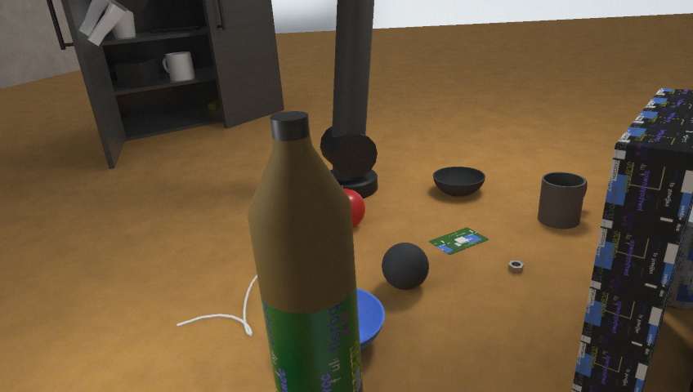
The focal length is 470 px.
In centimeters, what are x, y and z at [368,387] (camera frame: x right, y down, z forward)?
(2.5, 20.9, 51.3)

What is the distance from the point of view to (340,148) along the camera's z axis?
91.7cm

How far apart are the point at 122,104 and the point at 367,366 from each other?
4.869 feet

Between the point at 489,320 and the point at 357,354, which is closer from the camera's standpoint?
the point at 357,354

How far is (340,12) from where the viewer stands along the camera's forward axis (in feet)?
2.829

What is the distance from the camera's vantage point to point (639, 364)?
1.312 ft

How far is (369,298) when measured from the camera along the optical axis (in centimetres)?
60.8

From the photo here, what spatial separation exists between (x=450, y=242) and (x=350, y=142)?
0.281 metres

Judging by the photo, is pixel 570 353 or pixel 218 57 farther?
pixel 218 57

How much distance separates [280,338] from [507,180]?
73.7 centimetres

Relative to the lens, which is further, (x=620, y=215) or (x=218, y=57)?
(x=218, y=57)

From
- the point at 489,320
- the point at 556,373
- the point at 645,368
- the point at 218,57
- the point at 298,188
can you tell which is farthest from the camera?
the point at 218,57

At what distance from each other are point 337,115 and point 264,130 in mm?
625

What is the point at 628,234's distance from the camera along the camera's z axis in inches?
14.48

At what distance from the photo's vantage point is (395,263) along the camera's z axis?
2.102 ft

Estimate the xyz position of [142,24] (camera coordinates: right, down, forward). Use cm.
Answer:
(-70.4, -59.1, 162.3)

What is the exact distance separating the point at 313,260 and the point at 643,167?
25.6 cm

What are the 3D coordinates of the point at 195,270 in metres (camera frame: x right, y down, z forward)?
(-0.242, 0.120, 0.755)

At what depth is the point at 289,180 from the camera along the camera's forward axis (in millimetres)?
363

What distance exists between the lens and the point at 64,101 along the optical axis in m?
2.170

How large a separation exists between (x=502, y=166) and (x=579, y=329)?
567 millimetres

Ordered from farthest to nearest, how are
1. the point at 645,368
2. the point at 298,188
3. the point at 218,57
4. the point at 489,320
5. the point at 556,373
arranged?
the point at 218,57, the point at 489,320, the point at 556,373, the point at 645,368, the point at 298,188

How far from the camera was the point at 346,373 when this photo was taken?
43.4 centimetres
